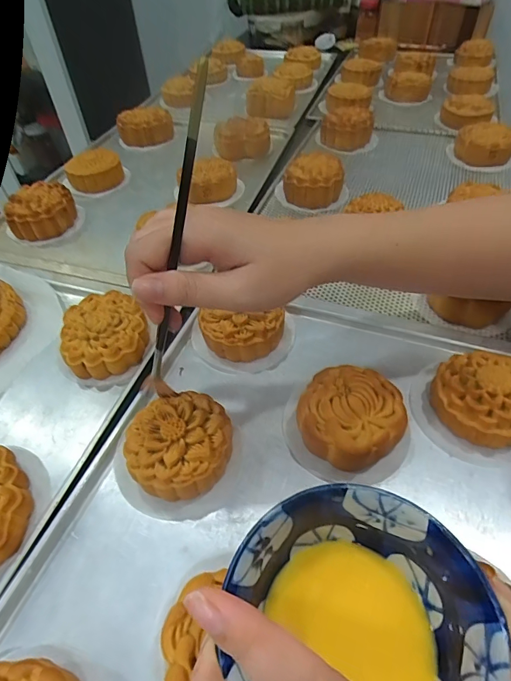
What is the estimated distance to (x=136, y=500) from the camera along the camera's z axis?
0.951ft

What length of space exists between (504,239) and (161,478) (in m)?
0.287

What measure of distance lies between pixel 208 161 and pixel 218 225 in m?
0.389

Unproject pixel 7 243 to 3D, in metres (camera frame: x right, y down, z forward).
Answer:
(-0.304, -0.120, 0.504)

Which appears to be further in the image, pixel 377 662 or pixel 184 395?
pixel 184 395

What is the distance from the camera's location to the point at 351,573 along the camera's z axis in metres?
0.203

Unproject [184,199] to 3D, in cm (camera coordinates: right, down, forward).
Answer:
(-3.5, -7.0, 20.3)

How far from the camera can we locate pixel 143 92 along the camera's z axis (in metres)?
1.441

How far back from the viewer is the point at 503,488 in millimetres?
289

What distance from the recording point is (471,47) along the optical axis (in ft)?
2.927

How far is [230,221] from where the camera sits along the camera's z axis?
0.231 metres

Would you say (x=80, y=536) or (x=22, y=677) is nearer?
(x=22, y=677)

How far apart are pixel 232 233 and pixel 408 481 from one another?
215 mm

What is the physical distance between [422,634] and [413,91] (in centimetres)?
85.6

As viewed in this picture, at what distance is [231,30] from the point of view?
108.2 centimetres

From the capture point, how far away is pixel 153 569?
26.4cm

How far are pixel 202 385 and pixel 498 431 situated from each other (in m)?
0.230

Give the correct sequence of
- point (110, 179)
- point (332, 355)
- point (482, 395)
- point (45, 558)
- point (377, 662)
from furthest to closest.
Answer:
point (110, 179) > point (332, 355) > point (482, 395) > point (45, 558) > point (377, 662)

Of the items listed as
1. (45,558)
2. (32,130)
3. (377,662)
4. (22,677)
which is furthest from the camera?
(32,130)

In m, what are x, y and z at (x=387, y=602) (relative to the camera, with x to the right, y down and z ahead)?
(0.063, 0.125, 0.195)

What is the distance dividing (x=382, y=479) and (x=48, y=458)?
25.3 cm

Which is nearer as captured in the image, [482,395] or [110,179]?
[482,395]

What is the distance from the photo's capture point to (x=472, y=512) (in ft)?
0.930
